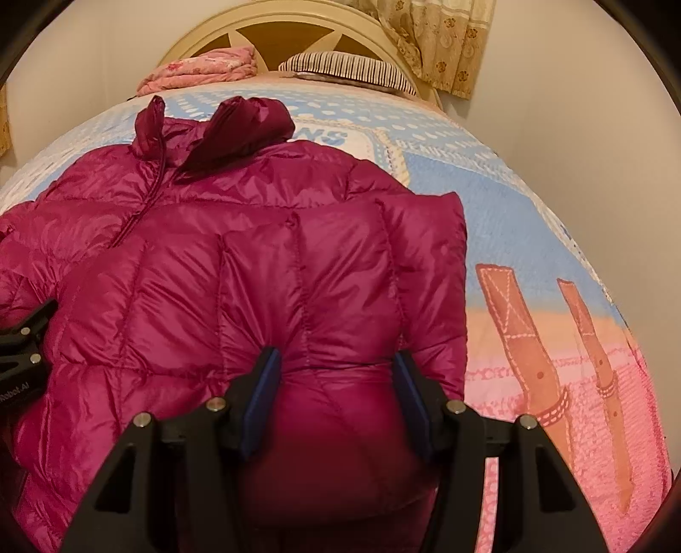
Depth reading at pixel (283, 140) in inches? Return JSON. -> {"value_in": 8.7}
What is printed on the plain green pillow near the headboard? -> The pillow is striped, not plain green.
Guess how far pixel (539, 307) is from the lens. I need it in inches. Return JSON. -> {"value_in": 6.9}
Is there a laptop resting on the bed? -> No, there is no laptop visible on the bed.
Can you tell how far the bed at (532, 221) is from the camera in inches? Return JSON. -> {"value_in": 11.5}
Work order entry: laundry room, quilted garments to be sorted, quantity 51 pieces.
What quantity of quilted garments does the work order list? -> 51 pieces.
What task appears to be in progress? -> Folding a puffer jacket.
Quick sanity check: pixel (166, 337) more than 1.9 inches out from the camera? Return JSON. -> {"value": true}
